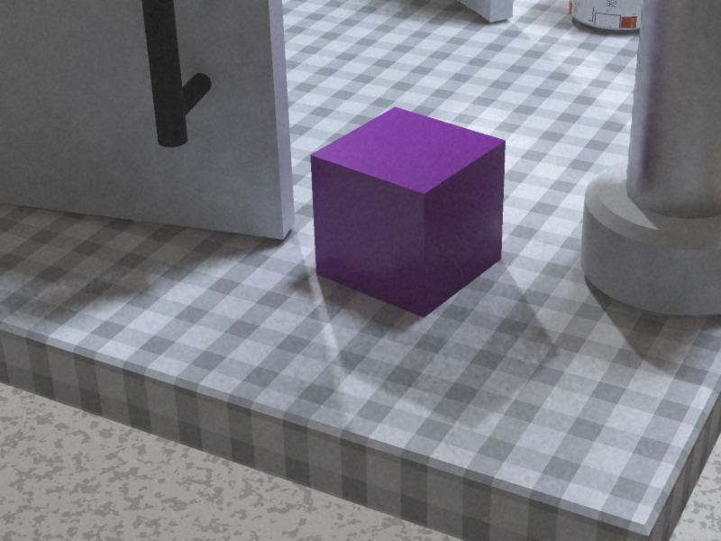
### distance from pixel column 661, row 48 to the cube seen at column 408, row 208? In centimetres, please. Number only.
10.1

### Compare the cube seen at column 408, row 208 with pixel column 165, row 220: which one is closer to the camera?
cube seen at column 408, row 208

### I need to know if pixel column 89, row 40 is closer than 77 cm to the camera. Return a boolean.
True

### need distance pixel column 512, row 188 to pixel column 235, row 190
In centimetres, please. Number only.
12.1

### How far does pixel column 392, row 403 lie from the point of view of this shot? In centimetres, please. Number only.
44.1

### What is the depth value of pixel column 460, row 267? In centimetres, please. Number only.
49.4

